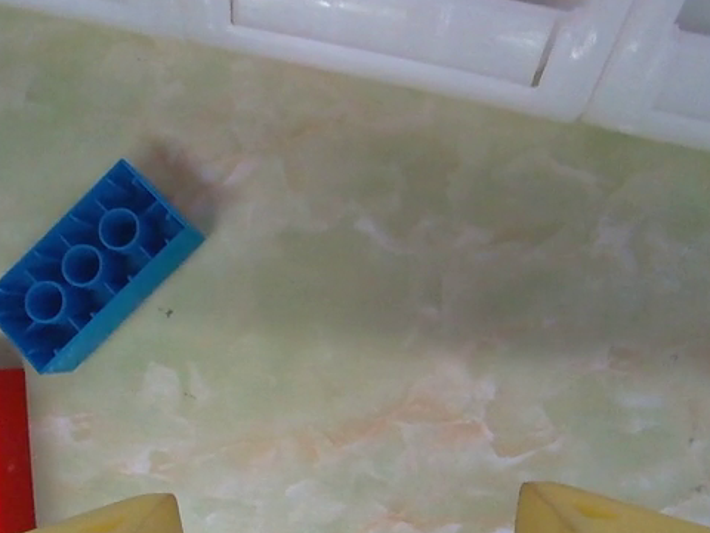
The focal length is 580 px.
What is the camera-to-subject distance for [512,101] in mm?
170

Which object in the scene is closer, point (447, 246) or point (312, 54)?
point (312, 54)

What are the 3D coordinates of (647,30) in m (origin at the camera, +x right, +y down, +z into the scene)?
(0.074, -0.060, 0.149)

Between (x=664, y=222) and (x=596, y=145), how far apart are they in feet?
0.111

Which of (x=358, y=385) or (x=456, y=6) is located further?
(x=358, y=385)

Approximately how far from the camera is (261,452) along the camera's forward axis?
0.616ft

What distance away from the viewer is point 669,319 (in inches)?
7.43

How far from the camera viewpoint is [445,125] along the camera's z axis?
0.200m

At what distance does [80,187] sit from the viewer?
0.203m

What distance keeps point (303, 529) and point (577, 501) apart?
0.125 metres

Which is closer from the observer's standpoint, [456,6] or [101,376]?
[456,6]

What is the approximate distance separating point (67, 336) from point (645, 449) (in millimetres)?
187

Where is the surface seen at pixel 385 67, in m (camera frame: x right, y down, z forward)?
(0.009, -0.058, 0.170)

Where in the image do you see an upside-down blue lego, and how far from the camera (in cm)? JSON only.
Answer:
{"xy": [89, 268], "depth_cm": 18.0}

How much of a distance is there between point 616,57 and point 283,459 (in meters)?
0.154

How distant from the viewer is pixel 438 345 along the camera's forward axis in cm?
19.0

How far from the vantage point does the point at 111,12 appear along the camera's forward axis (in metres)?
0.176

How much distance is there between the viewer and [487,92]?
0.170 m
